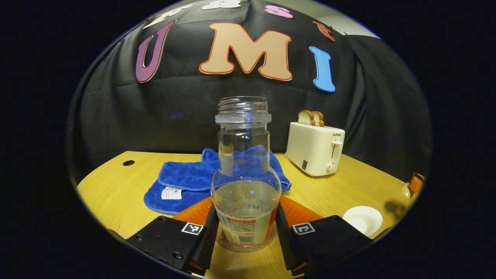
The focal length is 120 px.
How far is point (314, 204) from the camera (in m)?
0.195
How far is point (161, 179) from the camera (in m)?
0.229
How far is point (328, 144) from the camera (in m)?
0.272
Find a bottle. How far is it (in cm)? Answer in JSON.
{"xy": [245, 189], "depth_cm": 8.1}
